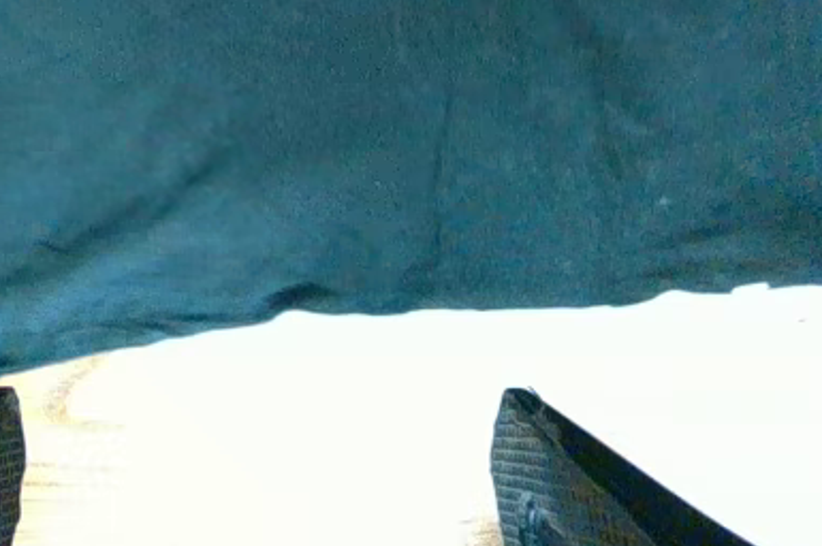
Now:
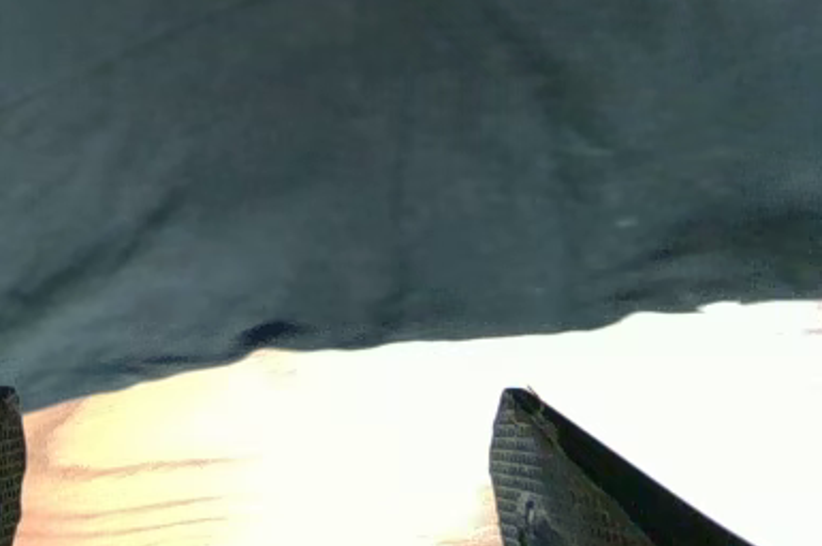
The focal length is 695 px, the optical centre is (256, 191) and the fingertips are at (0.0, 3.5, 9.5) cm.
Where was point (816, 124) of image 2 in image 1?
out of view
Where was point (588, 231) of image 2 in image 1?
[625, 208]
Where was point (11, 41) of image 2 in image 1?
out of view
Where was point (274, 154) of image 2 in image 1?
[317, 118]
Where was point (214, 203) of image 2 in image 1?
[254, 164]
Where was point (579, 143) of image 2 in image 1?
[623, 121]
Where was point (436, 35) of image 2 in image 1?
[489, 6]
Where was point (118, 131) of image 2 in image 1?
[164, 88]
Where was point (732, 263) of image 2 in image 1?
[767, 246]
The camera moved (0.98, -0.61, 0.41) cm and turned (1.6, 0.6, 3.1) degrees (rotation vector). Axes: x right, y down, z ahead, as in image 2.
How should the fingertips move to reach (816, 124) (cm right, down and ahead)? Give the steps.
Same point in image 1: out of view, so can't triangulate
Estimated depth ≈ 15.7 cm
Right of the camera ≈ 12.8 cm
Down from the camera ≈ -1.5 cm
From the fingertips = (right, down, depth) - fingertips = (12.8, -1.5, 15.7) - (0.0, 3.5, 9.5) = (12.8, -5.0, 6.2) cm
Would closing now pinch that exact spot? no
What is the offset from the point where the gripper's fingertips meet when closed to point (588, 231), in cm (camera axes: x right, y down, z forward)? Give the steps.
Same point in image 1: (625, 208)
Lens distortion: small
Corrected for the turn = (625, 208) rotated by (-1.6, -0.6, -3.1) degrees = (617, 208)
Shift in x = 617 - 588 = 29 px
Pixels from centre = 617 - 256 = 361 px
Depth = (focal length · move right - pixels from centre · move ahead) / shift = (695 · 0.98 - 361 · 0.41) / 29 = (681.1 - 148.01) / 29 = 533.09 / 29 = 18.4 cm
Right of the camera = (x - centre x) · depth / focal length = (588 - 256) · 18.4 / 695 = 8.8 cm
Down from the camera = (y - centre y) · depth / focal length = (231 - 191) · 18.4 / 695 = 1.1 cm
From the fingertips = (right, down, depth) - fingertips = (8.8, 1.1, 18.4) - (0.0, 3.5, 9.5) = (8.8, -2.4, 8.9) cm
Would closing now pinch that exact spot? no
